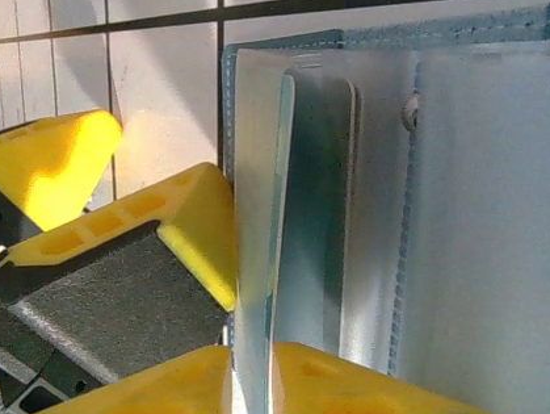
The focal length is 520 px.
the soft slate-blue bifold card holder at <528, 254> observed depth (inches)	3.3
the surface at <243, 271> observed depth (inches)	5.1
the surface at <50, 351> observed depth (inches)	4.6
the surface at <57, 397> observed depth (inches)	4.7
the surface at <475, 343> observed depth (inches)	3.7
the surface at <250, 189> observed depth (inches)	4.8
